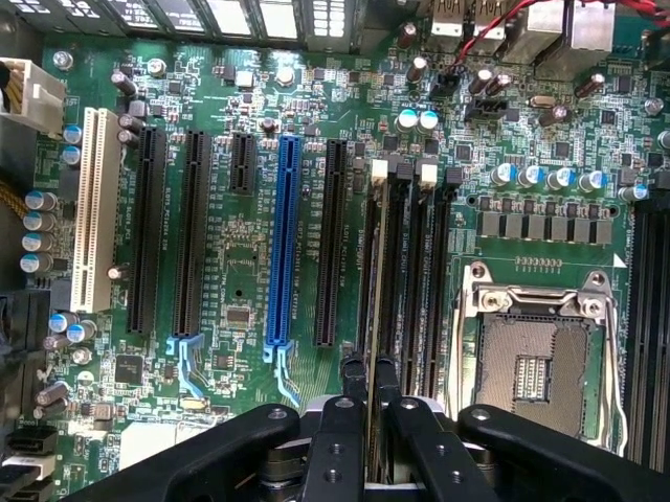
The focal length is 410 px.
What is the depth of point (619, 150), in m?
0.189
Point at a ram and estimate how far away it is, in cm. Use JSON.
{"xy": [374, 282], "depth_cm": 18.5}
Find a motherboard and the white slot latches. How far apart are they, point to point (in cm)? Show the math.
Motherboard: pixel (231, 304), depth ≈ 18.6 cm
White slot latches: pixel (427, 167), depth ≈ 17.0 cm
Gap in the image plane ≈ 10.3 cm
Depth gap = 18.6 - 17.0 = 1.6 cm
Distance = √(gap in the image plane² + depth gap²) = √(10.3² + 1.6²) = 10.4 cm
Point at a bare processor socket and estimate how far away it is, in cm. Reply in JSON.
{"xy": [538, 366], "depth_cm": 18.6}
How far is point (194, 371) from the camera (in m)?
0.185
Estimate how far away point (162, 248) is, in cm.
18.5
